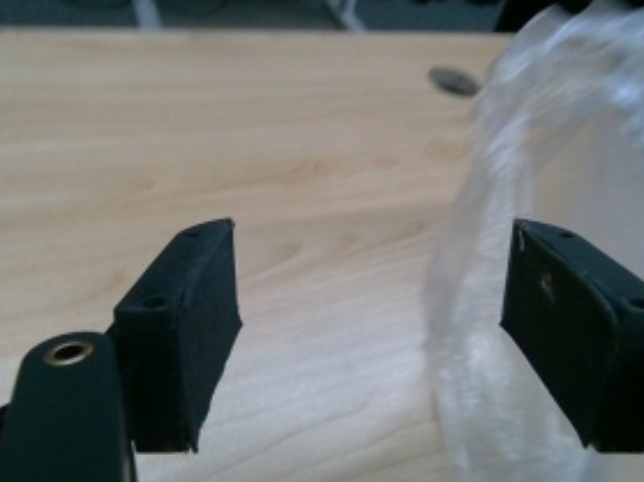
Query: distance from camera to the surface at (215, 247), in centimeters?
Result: Approximately 9.0 centimeters.
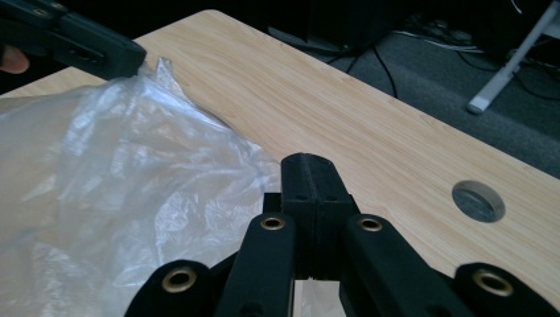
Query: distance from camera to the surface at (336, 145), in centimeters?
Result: Approximately 34.0 centimeters.
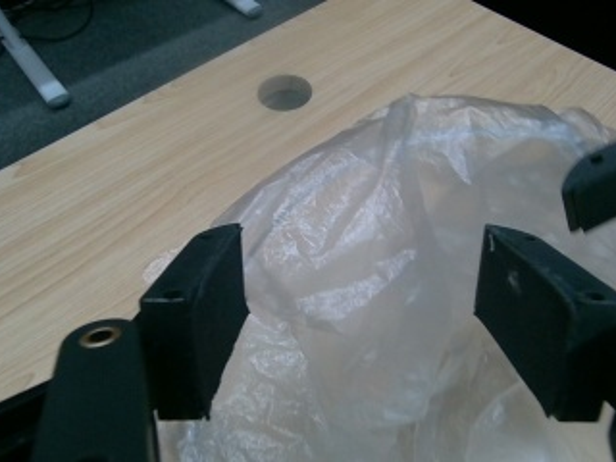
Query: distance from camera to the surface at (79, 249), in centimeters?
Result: Approximately 30.0 centimeters.
